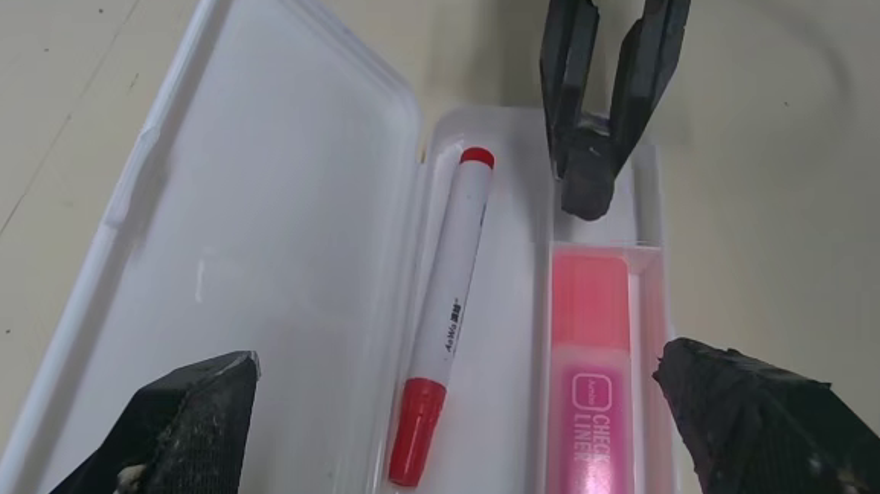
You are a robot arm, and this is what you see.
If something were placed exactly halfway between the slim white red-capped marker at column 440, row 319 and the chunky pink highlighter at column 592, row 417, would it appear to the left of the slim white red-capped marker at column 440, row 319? No
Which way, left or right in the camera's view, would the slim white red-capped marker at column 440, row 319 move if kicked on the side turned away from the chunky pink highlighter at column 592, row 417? Right
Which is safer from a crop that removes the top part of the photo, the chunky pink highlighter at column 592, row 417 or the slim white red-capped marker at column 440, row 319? The chunky pink highlighter
